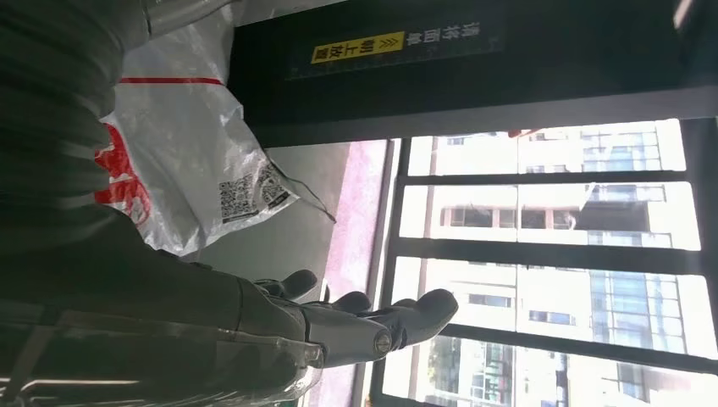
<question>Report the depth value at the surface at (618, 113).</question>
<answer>approx. 23.8 cm</answer>
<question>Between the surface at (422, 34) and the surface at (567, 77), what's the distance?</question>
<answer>approx. 12.1 cm</answer>
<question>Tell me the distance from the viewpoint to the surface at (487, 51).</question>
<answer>approx. 27.6 cm</answer>
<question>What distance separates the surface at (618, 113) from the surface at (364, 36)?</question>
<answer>approx. 21.1 cm</answer>
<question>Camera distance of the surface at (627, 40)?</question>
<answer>approx. 23.1 cm</answer>
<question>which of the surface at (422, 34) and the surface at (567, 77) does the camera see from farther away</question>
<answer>the surface at (422, 34)</answer>
